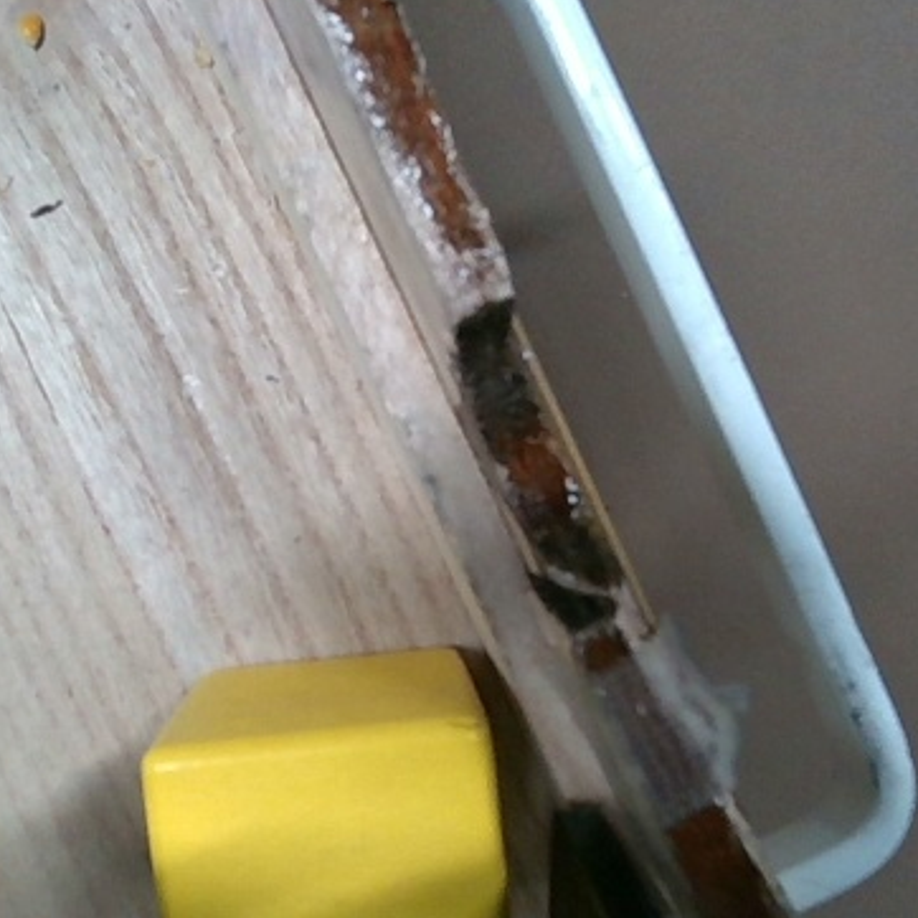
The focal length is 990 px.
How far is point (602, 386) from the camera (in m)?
0.289
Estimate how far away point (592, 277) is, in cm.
28.7
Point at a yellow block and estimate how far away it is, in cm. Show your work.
Position in the image: (320, 797)
Edge pixels: (158, 879), (501, 845)
Apparent span = sqrt((501 - 158)^2 + (879 - 845)^2) = 345 px
Actual span ≈ 4.8 cm
Depth = focal length * actual span / apparent span = 990 * 4.8 / 345 = 13.8 cm
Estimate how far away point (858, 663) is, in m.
0.150
